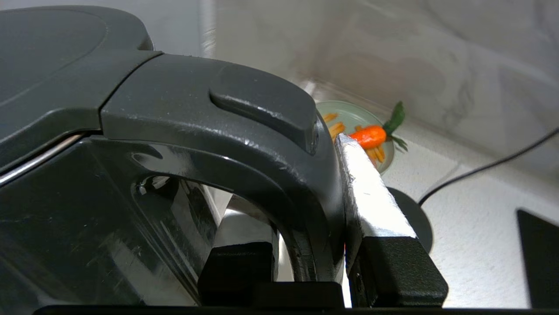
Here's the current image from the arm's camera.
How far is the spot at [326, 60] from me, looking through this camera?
Depth: 572 mm.
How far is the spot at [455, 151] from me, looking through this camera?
Depth: 599 mm.
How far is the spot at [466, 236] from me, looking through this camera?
Depth: 497 mm.
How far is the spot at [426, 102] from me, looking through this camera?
Depth: 560 mm.
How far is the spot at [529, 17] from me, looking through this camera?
Depth: 414 mm.
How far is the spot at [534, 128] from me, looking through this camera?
Depth: 518 mm.
